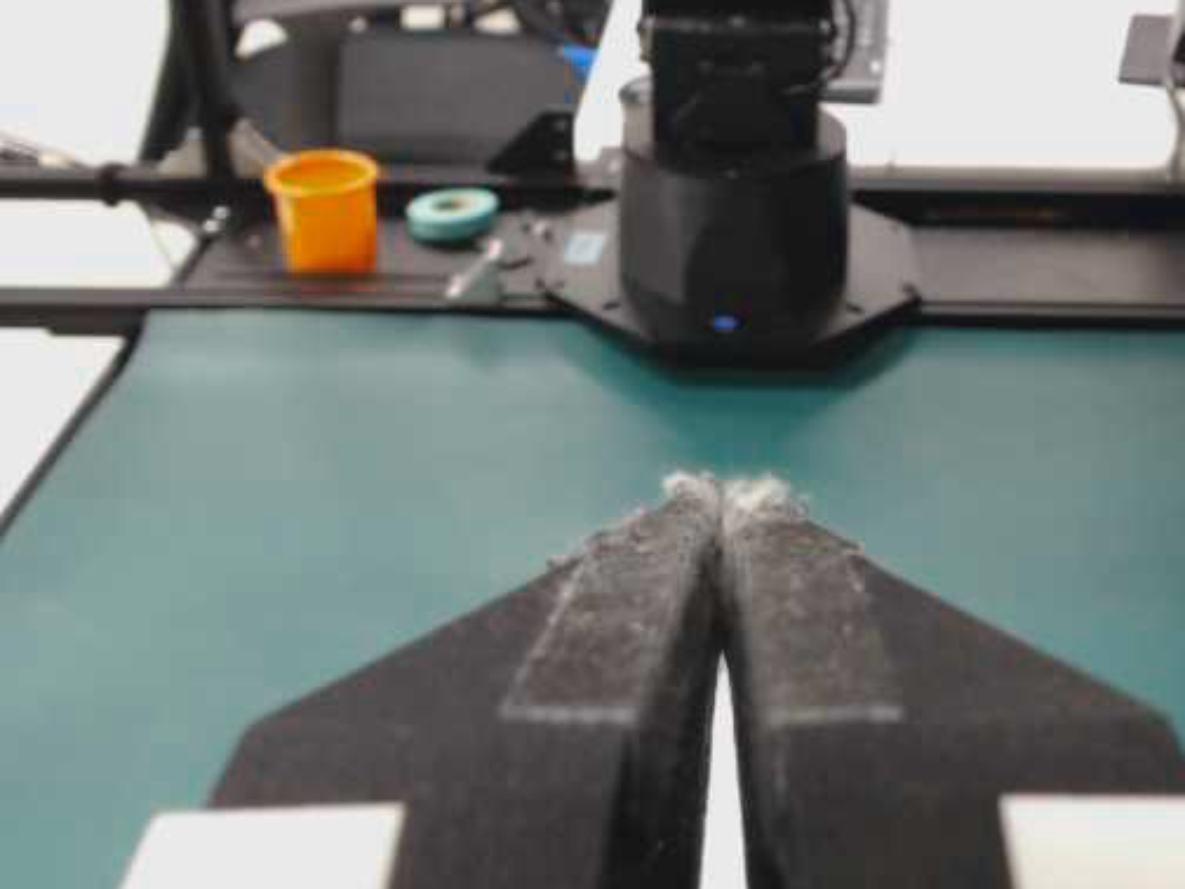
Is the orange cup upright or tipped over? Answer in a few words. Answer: It is upright.
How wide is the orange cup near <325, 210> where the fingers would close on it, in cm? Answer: That'd be about 5.7 centimeters.
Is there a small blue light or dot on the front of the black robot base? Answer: Yes, there is a small blue spot low on the front of the black base.
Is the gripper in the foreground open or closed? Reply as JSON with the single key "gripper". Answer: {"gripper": "closed"}
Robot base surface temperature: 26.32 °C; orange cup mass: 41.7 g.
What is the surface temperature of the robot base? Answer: The surface temperature of the robot base is 26.32 °C.
